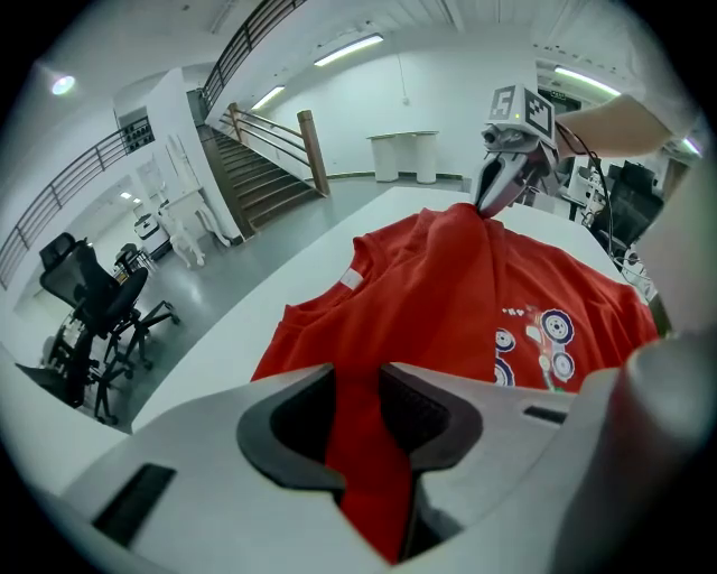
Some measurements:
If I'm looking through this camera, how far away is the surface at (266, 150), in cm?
About 250.6 cm.
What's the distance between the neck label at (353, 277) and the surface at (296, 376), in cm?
About 12.8 cm.
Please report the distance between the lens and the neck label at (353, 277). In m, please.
About 0.196 m.
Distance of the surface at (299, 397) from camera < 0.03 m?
No.
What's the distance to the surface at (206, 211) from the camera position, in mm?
About 1416 mm.
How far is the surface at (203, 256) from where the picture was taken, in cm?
About 160.6 cm.
